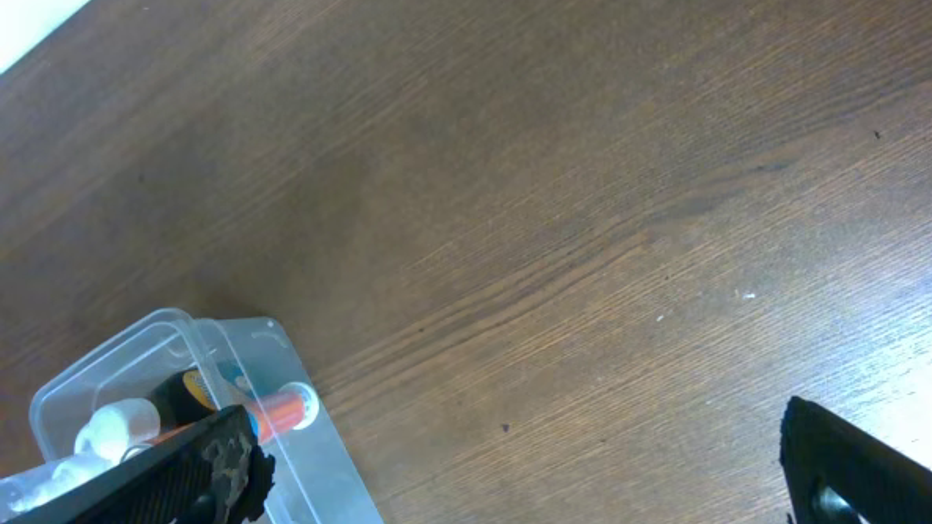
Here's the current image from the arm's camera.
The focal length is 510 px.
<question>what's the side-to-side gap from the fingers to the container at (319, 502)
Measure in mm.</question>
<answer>Roughly 116 millimetres left for the container at (319, 502).</answer>
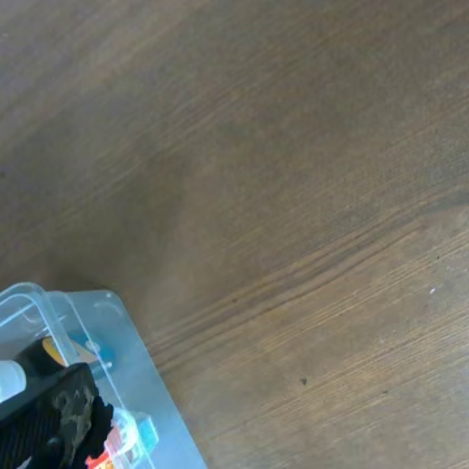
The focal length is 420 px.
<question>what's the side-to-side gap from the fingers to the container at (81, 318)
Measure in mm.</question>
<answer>Roughly 168 millimetres left for the container at (81, 318).</answer>
